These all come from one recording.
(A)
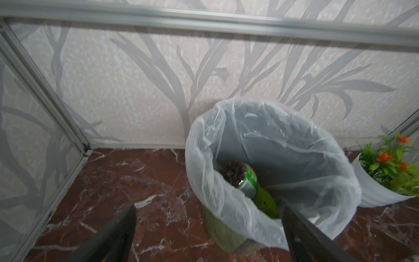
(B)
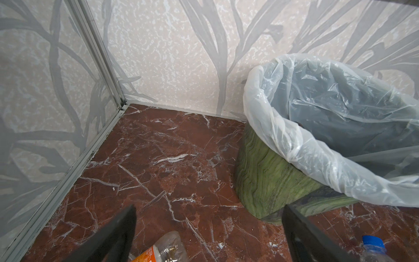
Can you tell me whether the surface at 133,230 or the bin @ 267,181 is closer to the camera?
the surface at 133,230
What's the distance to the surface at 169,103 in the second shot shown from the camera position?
57.5 centimeters
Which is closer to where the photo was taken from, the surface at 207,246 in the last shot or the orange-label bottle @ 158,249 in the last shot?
the orange-label bottle @ 158,249 in the last shot
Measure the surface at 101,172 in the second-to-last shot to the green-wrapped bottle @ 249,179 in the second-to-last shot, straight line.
47.3 centimeters
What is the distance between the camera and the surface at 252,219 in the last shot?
34.6 centimeters
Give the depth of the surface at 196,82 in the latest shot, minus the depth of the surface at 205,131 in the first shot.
23.5 centimeters
